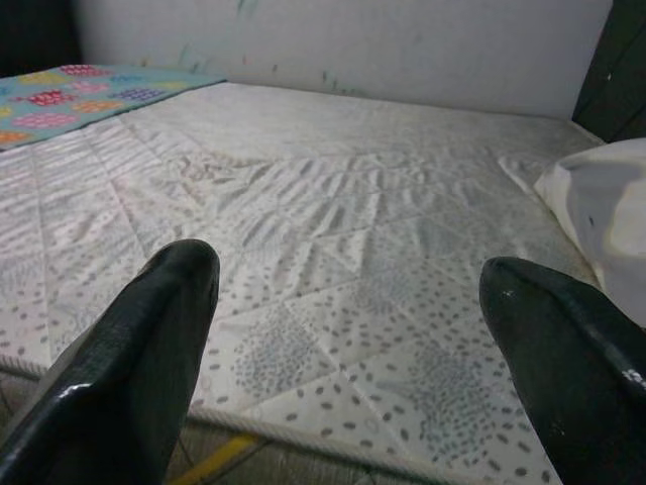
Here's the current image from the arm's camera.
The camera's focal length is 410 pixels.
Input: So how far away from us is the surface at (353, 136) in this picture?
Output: 1.002 m.
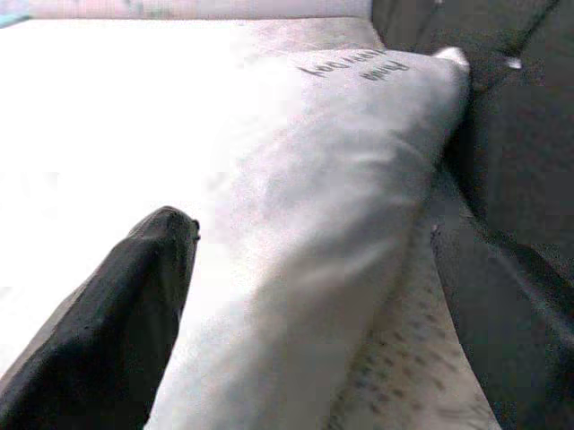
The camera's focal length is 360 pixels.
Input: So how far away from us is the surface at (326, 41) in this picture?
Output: 1.039 m.
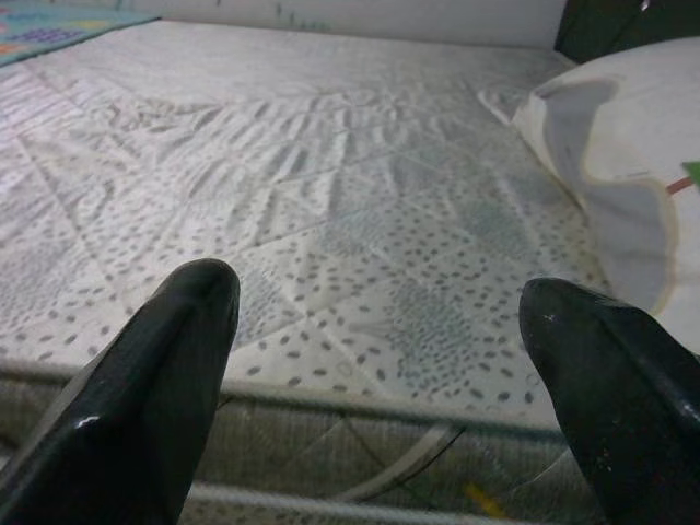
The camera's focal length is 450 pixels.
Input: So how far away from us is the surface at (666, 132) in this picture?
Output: 0.375 m.
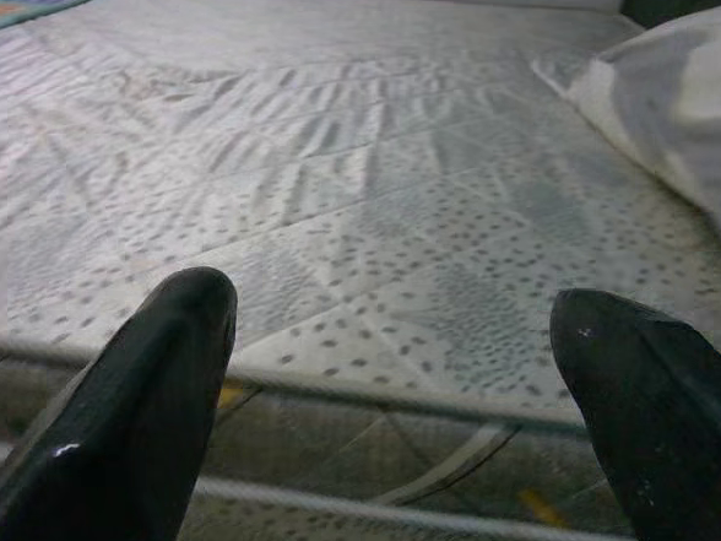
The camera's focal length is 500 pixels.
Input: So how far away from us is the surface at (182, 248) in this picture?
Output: 0.375 m.
